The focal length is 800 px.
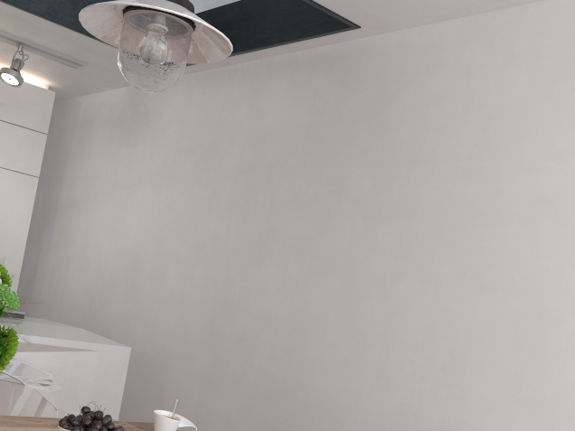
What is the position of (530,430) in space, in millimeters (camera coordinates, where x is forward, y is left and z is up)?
(2822, -851, -756)

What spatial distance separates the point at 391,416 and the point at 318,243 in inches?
35.6

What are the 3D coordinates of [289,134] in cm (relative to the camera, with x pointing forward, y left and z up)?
(410, -1, 41)

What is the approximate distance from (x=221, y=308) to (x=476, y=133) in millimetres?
1664

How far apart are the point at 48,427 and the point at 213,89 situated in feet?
9.48

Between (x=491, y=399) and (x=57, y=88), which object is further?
(x=57, y=88)

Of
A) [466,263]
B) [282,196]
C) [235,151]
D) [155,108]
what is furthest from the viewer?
[155,108]

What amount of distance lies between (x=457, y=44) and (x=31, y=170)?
10.7 ft

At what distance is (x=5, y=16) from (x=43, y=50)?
456 millimetres

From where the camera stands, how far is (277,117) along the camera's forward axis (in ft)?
13.8

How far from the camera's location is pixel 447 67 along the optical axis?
11.3 feet

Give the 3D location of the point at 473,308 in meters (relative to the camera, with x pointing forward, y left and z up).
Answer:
(3.10, -0.71, -0.36)

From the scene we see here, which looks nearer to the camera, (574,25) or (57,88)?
(574,25)

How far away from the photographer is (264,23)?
4.22 meters

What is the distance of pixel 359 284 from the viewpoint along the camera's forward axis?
11.6 ft

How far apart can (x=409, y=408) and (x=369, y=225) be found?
2.71 ft

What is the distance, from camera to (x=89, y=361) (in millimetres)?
3699

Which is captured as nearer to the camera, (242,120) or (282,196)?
(282,196)

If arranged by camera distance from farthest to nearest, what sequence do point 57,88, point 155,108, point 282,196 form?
point 57,88
point 155,108
point 282,196

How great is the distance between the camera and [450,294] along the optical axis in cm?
318

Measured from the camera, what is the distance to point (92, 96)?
5.76 metres

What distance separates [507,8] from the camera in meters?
3.29

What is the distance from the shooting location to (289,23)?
406cm
